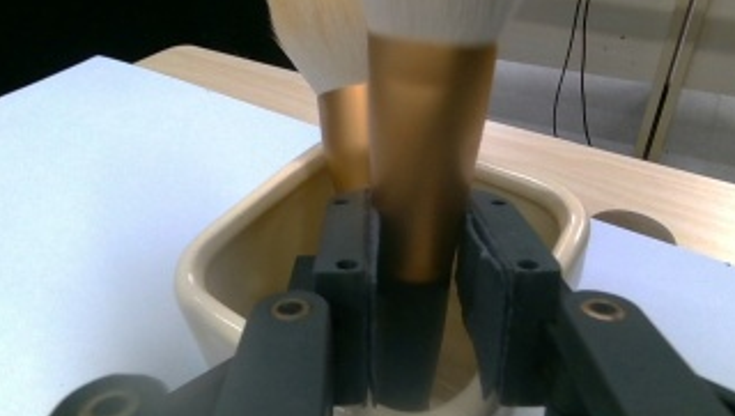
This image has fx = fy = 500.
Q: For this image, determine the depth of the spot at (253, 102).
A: Looks like 47.0 cm.
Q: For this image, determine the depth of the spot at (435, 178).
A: Looks like 8.8 cm.
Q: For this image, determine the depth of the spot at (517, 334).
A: Looks like 7.4 cm.
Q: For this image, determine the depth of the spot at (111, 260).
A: Looks like 28.5 cm.
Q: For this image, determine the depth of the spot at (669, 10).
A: Looks like 112.8 cm.
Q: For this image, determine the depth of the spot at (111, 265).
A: Looks like 28.1 cm.
